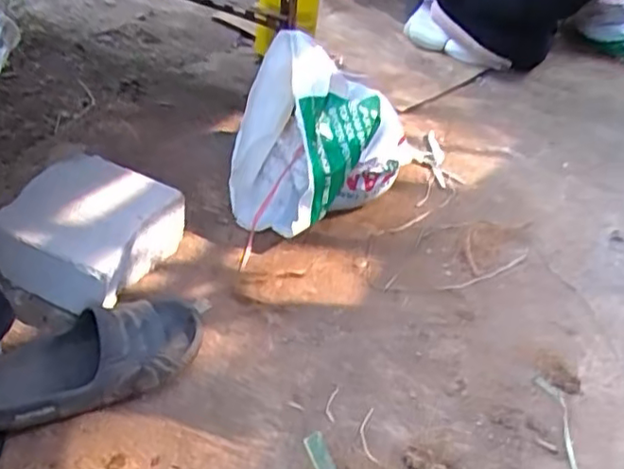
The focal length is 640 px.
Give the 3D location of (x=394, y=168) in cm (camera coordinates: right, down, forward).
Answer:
(12.8, -10.2, 98.7)

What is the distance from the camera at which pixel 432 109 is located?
4.700ft

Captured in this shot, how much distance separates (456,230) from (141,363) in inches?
22.61

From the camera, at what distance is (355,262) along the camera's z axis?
0.980m

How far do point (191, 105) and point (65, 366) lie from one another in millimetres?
635

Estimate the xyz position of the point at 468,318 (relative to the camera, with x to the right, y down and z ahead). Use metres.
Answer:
(0.227, 0.121, 0.924)

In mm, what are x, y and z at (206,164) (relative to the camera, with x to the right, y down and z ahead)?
(-179, -119, 1080)

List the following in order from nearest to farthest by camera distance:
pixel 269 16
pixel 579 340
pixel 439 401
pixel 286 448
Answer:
pixel 286 448, pixel 439 401, pixel 579 340, pixel 269 16

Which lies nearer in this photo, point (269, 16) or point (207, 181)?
point (207, 181)

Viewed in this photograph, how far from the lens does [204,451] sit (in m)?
0.713

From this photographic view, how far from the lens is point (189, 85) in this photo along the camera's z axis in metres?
1.299

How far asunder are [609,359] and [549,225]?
0.923 feet

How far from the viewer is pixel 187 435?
727 millimetres

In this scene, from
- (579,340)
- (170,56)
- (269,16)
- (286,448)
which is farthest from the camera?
(170,56)

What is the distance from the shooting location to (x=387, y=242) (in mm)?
1028

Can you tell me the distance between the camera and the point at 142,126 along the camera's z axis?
3.757ft

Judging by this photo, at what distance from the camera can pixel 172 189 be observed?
900 mm

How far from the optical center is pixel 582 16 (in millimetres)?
1620

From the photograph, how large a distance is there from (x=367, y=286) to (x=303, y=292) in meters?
0.099

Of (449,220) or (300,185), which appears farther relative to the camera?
(449,220)

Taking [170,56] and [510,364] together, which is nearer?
[510,364]

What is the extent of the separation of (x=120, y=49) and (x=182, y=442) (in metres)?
0.979

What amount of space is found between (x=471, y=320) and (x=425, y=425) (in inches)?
8.12
